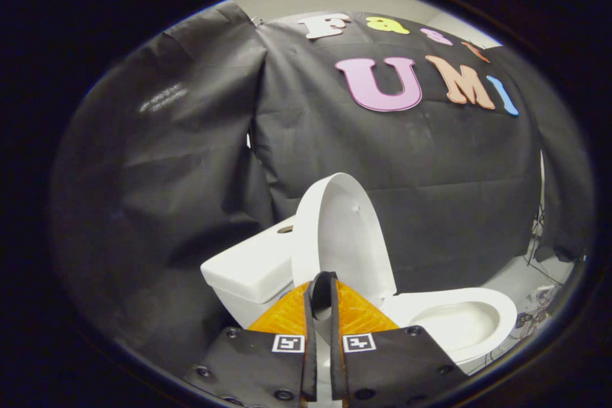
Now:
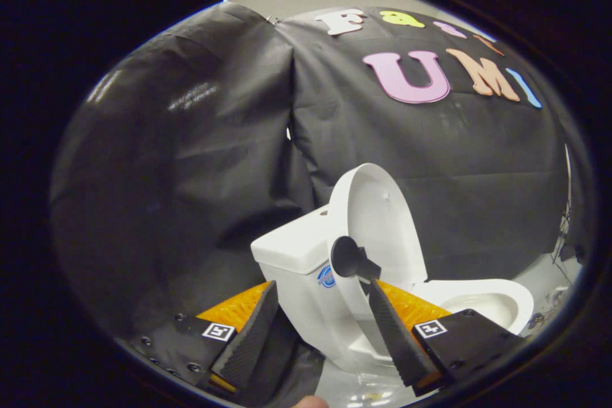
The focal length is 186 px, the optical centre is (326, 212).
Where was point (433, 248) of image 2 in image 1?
[399, 259]
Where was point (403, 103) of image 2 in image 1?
[372, 111]
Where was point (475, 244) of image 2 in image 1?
[443, 253]
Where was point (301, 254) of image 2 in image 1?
[255, 281]
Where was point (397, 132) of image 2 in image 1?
[361, 142]
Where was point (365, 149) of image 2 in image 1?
[328, 159]
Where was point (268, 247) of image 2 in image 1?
[218, 272]
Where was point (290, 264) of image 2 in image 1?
[244, 292]
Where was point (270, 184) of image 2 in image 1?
[224, 196]
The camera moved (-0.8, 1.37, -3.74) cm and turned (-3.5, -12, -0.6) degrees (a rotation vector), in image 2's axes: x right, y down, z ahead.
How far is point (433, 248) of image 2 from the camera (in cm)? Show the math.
Match in image 1: (399, 259)
Lens distortion: too large to triangulate
Depth ≈ 66.3 cm
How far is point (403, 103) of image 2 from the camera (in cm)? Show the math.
Match in image 1: (372, 111)
Lens distortion: too large to triangulate
Depth ≈ 54.3 cm
